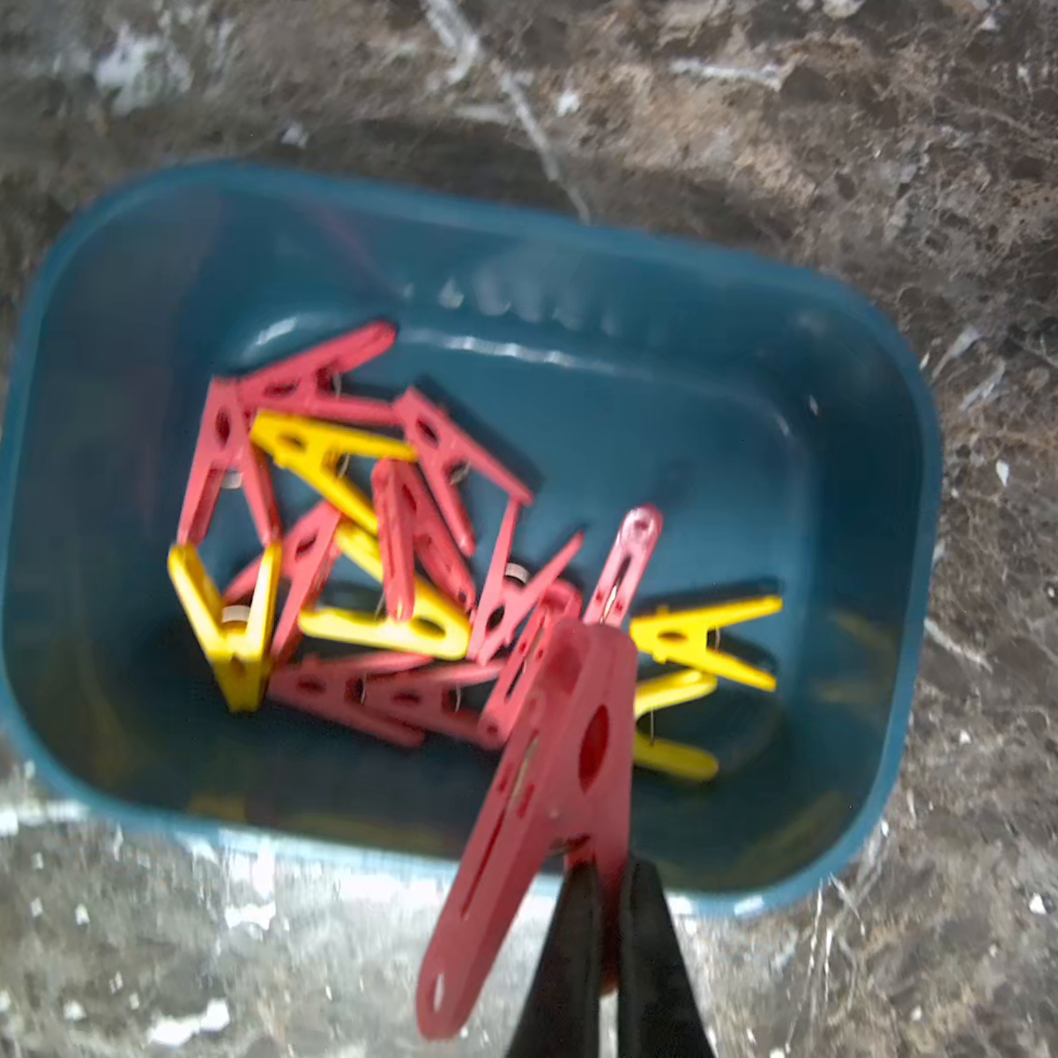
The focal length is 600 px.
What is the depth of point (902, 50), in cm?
22.5
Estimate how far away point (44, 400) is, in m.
0.153
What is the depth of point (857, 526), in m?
0.198
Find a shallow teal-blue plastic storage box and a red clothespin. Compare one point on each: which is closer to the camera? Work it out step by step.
Shallow teal-blue plastic storage box: at (686, 376), depth ≈ 21.6 cm
Red clothespin: at (556, 802), depth ≈ 8.3 cm
Depths: 8.3 < 21.6
Answer: red clothespin
